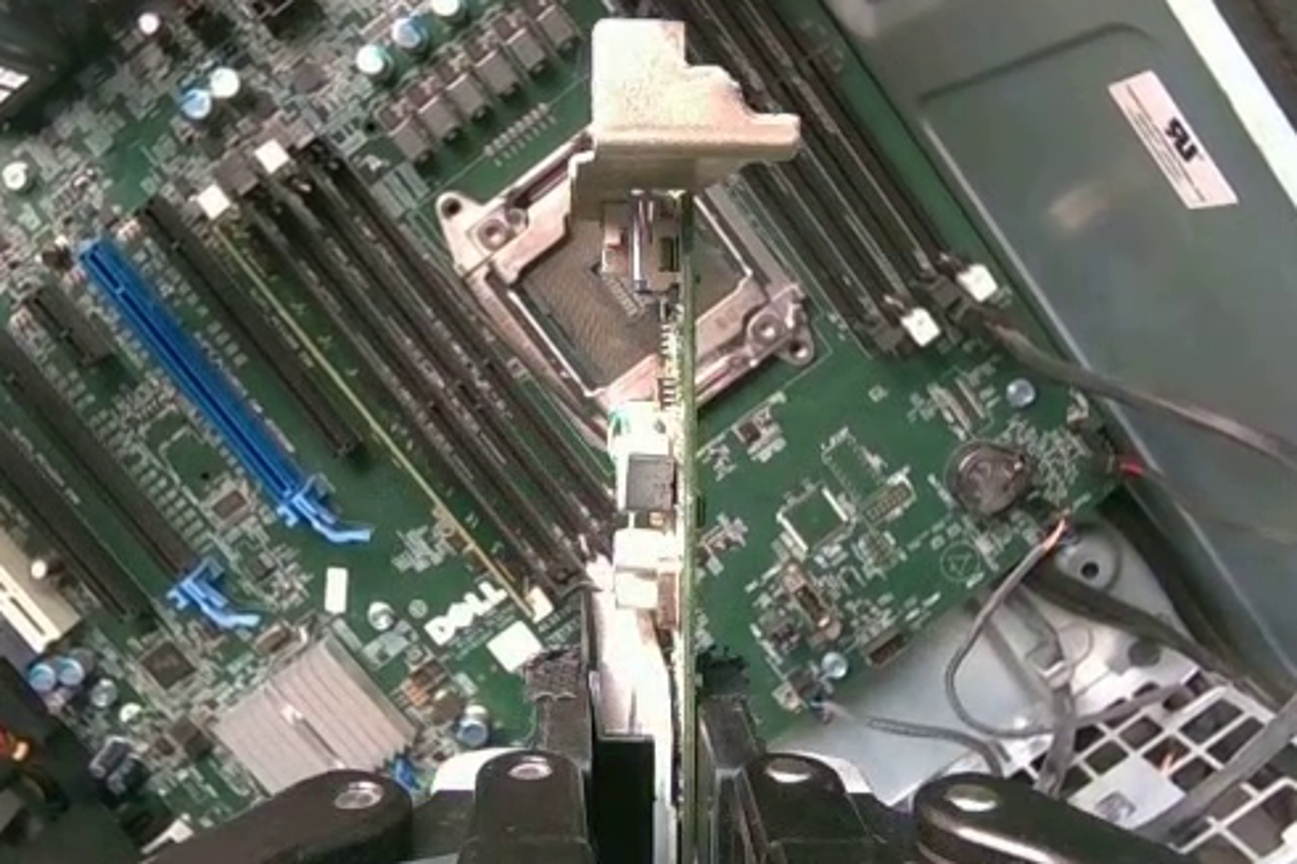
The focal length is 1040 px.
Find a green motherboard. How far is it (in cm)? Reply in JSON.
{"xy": [355, 247], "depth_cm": 29.6}
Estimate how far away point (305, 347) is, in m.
0.301
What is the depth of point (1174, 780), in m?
0.298
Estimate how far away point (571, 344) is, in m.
0.303
